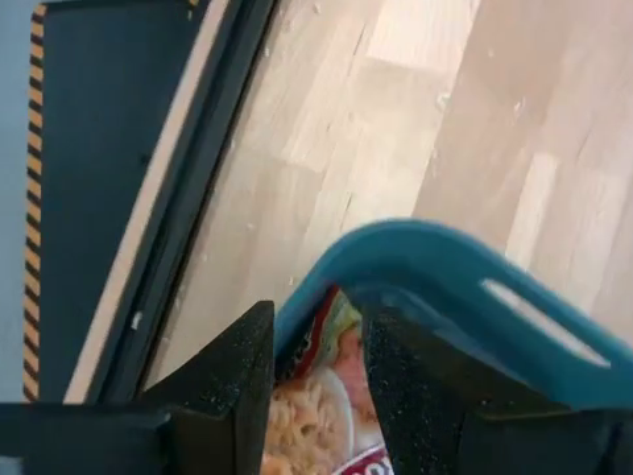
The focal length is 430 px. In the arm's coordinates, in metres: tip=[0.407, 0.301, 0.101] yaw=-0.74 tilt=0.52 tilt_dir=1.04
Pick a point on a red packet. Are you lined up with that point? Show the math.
Red packet: at (313, 396)
Spot straight below the gripper: (321, 314)
Gap right in the picture ~ -0.003 m
Gap up in the picture ~ -0.030 m
Picture right, in the arm's axes = (cos(yaw), sin(yaw)) = (cos(-0.74), sin(-0.74)) = (0.738, -0.674)
Picture up, in the arm's axes = (-sin(yaw), cos(yaw)) = (0.674, 0.738)
Move = gap right * picture right + gap up * picture up = -0.003 * (0.738, -0.674) + (-0.030) * (0.674, 0.738) = (-0.022, -0.020) m
Goal = tip + move = (0.407, 0.301) + (-0.022, -0.020) = (0.385, 0.281) m
Length of the move = sqrt((-0.022)**2 + (-0.020)**2) = 0.030 m
Lined up (within 0.02 m)? 0.030 >= 0.02, so no
